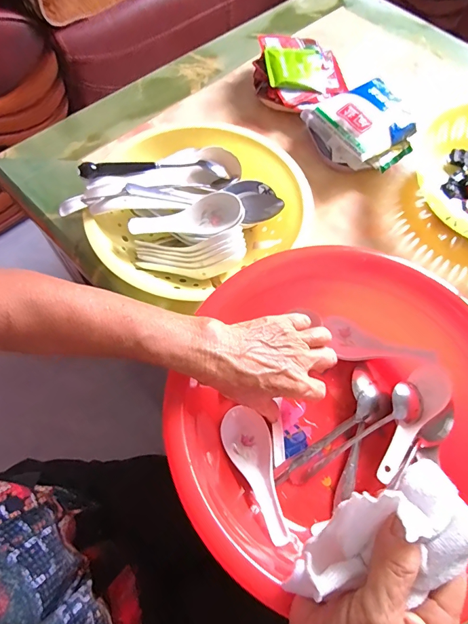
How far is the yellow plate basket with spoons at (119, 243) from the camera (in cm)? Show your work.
Edge pixels: (82, 213), (315, 212)
Physical size parallel to the image plane: about 28.6 cm
Size in pixels = sqrt((315 - 82)^2 + (213 - 212)^2) = 233 px
Focal length: about 380 px
Distance = focal length * physical size / size in pixels = 380 * 28.6 / 233 = 46.6 cm
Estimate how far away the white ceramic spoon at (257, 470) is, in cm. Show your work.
Edge pixels: (226, 412), (291, 540)
Physical size parallel to the image plane: about 13.4 cm
Size in pixels = sqrt((291 - 226)^2 + (540 - 412)^2) = 144 px
Distance = focal length * physical size / size in pixels = 380 * 13.4 / 144 = 35.4 cm
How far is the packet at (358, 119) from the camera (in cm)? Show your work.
Edge pixels: (321, 155), (410, 112)
Physical size parallel to the image plane: about 13.9 cm
Size in pixels = sqrt((410 - 321)^2 + (155 - 112)^2) = 99 px
Distance = focal length * physical size / size in pixels = 380 * 13.9 / 99 = 53.4 cm
